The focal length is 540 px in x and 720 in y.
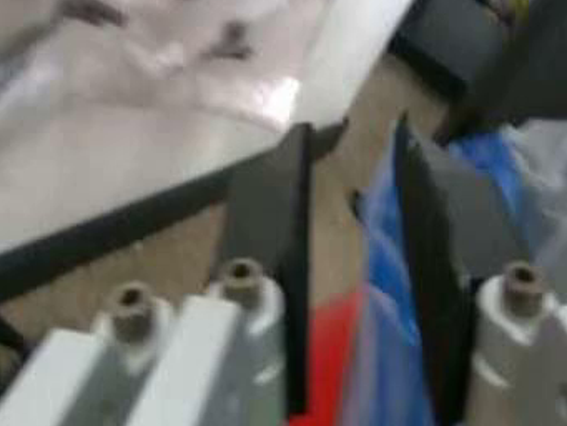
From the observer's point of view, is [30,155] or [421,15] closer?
[30,155]

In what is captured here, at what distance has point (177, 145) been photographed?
0.530m

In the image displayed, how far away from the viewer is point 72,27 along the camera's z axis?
1.086 ft

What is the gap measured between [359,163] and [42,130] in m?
0.601

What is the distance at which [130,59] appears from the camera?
1.182ft

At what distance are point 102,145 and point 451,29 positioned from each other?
1100 mm

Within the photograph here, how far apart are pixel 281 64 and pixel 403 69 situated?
83.4cm

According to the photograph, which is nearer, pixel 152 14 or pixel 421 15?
pixel 152 14

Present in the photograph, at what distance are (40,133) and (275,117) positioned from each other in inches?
6.99

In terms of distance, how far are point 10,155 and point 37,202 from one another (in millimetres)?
60

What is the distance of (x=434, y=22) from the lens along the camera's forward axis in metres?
1.299

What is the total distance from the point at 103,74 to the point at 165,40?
0.142 feet

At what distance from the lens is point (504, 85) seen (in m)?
0.832

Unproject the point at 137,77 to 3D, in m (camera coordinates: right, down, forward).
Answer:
(-0.099, -0.070, 0.372)

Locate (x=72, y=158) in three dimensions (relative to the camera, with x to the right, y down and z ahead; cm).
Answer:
(-16.3, -3.2, 43.0)

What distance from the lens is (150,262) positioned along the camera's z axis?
586 mm

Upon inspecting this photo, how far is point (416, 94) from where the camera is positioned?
3.871 feet

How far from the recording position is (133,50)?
357mm

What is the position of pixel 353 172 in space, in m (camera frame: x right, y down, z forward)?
(0.119, -0.051, 0.885)

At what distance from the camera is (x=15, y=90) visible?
310 mm
